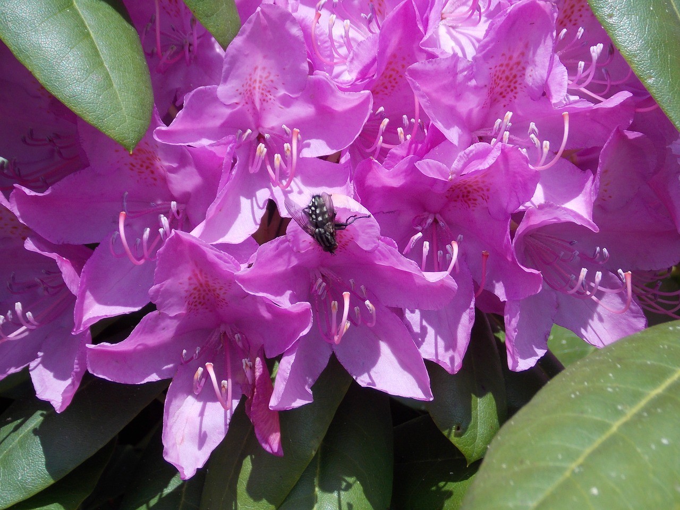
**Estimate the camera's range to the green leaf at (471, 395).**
Approx. 23.3 centimeters

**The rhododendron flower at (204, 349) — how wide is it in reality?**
Approx. 4.9 centimeters

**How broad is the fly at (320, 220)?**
Approx. 0.9 centimeters

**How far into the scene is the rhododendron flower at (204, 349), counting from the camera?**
Approx. 22.1 centimeters

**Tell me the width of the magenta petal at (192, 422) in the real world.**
Approx. 1.4 centimeters

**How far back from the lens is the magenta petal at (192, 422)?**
Approx. 21.5 centimeters

